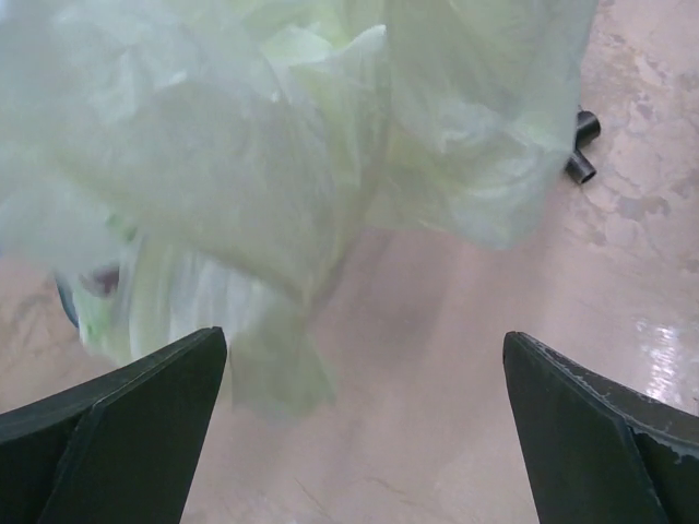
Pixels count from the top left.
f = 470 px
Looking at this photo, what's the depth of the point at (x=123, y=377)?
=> 0.105 m
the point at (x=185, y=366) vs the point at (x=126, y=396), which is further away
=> the point at (x=185, y=366)
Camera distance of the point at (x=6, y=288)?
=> 0.536 m
